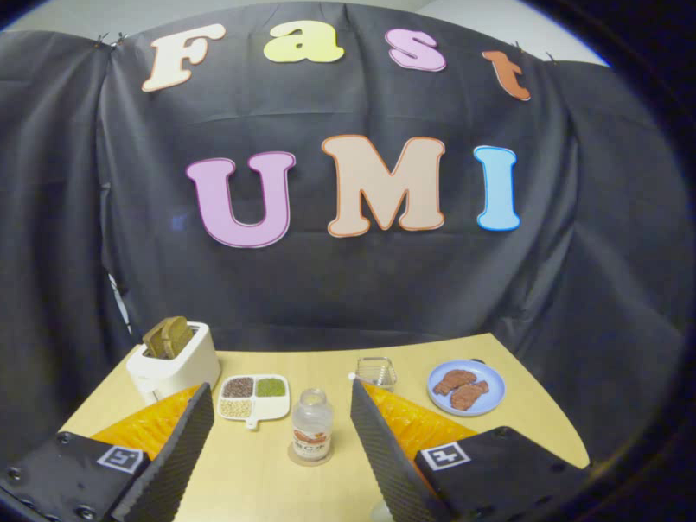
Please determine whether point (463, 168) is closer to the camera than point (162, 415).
no
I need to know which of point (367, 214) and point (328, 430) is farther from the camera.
point (367, 214)
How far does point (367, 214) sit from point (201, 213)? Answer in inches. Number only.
17.8
